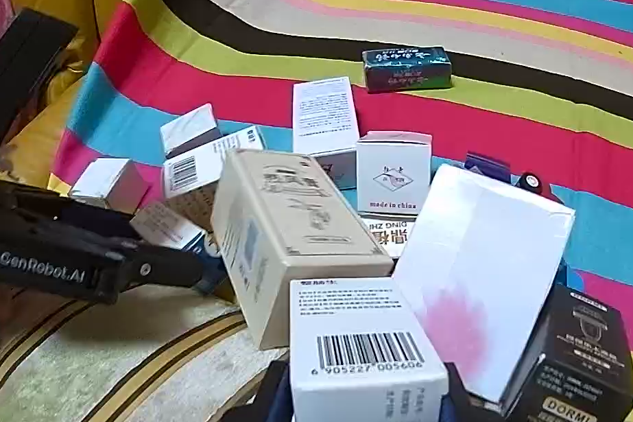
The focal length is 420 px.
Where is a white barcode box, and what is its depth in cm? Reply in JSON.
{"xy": [367, 377], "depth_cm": 9.7}
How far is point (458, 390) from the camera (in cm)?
9.9
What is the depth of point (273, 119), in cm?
32.6
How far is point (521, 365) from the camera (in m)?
0.151
